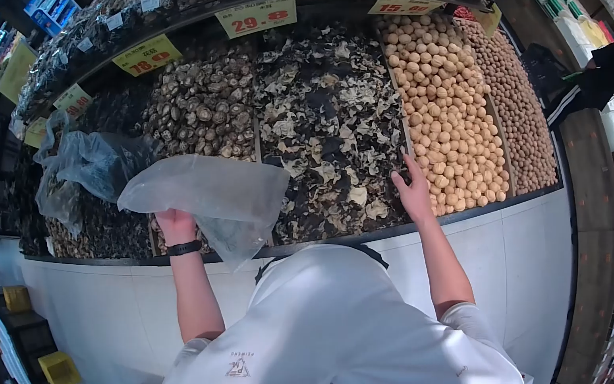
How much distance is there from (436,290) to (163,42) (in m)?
0.95

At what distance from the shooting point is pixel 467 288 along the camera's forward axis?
0.39 meters

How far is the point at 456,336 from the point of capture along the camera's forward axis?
20.9cm

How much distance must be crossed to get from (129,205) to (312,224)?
460 millimetres

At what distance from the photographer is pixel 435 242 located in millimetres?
458

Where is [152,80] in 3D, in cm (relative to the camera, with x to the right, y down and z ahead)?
(-58.1, -40.4, 69.9)

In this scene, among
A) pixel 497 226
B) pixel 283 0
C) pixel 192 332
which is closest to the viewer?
pixel 192 332

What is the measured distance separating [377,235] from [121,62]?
0.97m

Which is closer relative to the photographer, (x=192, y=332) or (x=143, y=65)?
(x=192, y=332)

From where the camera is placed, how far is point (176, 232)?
41.3 centimetres

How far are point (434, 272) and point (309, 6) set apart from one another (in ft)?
2.95

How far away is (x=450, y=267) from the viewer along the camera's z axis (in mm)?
420

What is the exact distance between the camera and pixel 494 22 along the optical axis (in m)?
0.48

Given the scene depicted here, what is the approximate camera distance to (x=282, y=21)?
590 millimetres

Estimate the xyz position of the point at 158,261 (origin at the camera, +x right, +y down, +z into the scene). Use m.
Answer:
(-0.497, 0.230, 0.677)

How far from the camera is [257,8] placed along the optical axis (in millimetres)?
498

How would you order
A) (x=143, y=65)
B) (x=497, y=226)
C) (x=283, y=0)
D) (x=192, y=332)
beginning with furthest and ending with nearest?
(x=497, y=226) → (x=143, y=65) → (x=283, y=0) → (x=192, y=332)

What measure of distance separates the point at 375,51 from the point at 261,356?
2.774 ft

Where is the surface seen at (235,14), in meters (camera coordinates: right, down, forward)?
(-0.201, -0.467, 0.504)

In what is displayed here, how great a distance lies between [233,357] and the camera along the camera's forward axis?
22.0cm

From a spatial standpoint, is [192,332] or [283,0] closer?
[192,332]

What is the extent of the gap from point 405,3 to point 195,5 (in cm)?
59.0
